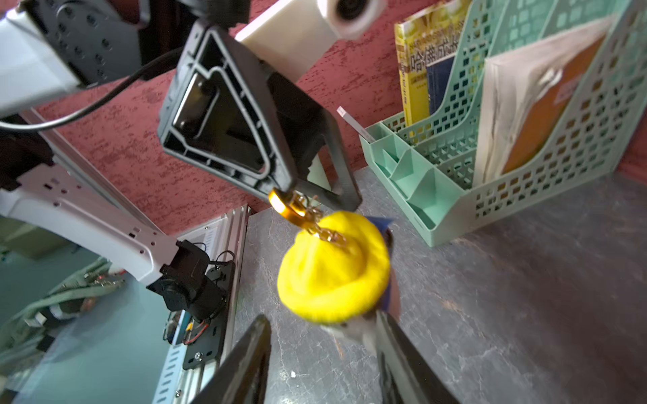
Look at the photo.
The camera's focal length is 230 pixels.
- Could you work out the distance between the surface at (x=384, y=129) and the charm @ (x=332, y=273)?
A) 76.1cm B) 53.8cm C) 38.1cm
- B
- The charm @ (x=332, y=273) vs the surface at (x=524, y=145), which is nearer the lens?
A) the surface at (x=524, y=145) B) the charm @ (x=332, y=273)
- B
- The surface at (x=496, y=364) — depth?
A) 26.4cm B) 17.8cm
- A
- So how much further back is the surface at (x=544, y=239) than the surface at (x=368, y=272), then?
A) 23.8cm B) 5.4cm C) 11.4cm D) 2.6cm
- A
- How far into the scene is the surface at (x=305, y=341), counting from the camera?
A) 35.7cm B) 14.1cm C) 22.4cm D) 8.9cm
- A
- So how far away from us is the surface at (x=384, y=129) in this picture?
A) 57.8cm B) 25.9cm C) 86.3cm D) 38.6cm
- A
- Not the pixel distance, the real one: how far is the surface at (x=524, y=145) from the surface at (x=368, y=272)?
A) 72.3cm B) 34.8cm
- B
